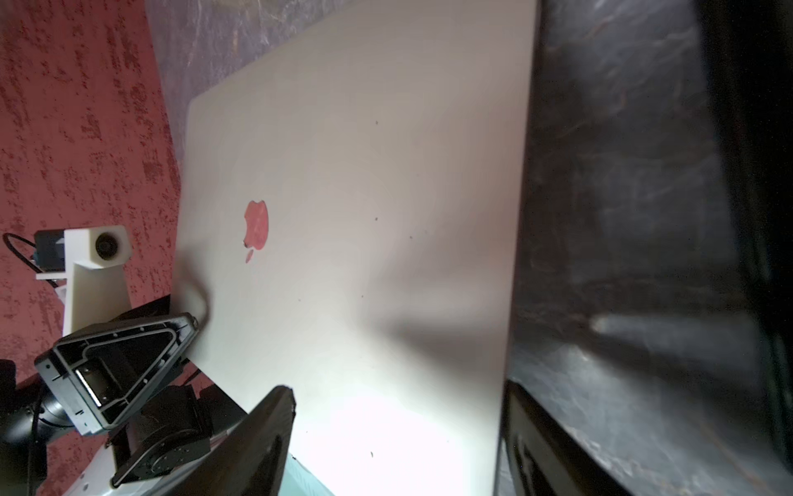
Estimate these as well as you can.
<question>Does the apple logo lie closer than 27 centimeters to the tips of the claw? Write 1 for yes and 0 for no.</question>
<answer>1</answer>
